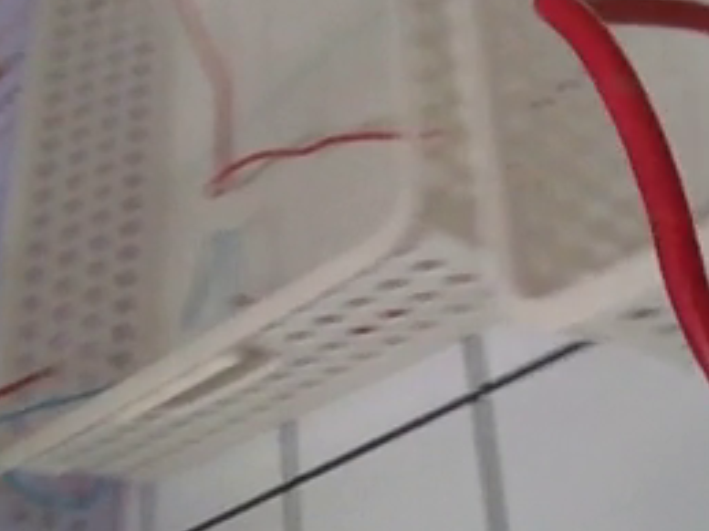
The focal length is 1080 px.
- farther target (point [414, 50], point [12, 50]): point [12, 50]
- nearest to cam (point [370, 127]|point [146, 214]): point [370, 127]
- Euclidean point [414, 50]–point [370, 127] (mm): 139
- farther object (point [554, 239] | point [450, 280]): point [450, 280]
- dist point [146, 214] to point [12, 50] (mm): 169
